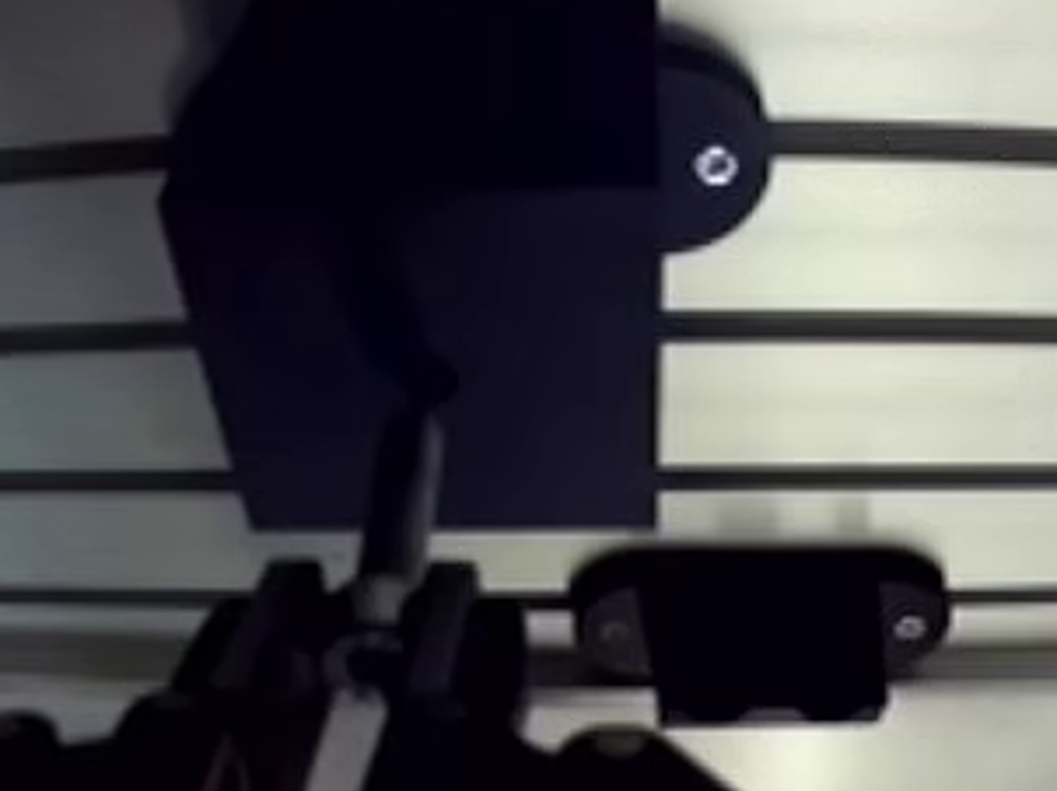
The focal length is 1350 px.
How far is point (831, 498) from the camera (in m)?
0.340
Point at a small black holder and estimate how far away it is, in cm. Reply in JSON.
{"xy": [764, 628], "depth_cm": 35.2}
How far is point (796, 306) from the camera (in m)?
0.291
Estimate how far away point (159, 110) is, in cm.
25.2
